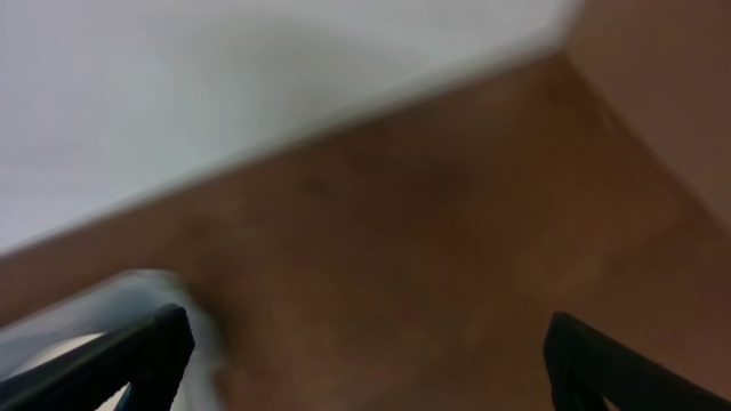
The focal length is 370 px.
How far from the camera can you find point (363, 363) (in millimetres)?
416

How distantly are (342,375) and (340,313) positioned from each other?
67 mm

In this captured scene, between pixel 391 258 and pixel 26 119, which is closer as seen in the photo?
pixel 26 119

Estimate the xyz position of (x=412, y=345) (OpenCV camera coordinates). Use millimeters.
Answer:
(58, 161, 422)

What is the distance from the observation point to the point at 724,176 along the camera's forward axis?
18.21 inches

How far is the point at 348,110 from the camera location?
1.738 feet

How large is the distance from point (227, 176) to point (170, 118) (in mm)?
125

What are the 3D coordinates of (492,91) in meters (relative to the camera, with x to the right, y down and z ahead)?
(0.197, -0.169, 0.558)

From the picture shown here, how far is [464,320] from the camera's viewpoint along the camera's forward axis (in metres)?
0.431

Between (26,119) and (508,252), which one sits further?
(508,252)

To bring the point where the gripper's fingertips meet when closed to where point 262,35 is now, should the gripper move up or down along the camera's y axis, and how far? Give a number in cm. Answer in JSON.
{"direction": "up", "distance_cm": 20.2}

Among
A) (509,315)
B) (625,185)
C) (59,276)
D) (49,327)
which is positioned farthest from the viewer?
(625,185)

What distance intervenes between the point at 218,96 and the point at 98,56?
0.115 metres

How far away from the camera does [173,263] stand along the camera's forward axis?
0.466 meters

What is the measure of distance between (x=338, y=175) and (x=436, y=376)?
276mm

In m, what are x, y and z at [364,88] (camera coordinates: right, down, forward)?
(0.004, -0.157, 0.502)

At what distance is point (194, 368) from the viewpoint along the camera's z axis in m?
0.417

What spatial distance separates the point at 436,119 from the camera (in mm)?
540

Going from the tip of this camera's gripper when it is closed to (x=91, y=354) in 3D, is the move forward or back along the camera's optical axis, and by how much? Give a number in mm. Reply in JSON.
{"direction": "back", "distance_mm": 22}

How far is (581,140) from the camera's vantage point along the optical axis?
522mm

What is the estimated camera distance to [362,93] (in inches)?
20.06

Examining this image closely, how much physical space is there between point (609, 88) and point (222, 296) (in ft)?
1.997

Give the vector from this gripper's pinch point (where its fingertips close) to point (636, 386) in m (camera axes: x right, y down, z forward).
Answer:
(0.046, -0.005, -0.034)

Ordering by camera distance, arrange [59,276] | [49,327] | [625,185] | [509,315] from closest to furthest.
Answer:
[49,327]
[509,315]
[59,276]
[625,185]

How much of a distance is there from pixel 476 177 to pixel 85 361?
48.4cm

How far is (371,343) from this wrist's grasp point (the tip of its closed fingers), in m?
0.352

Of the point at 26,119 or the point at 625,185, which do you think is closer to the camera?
the point at 26,119
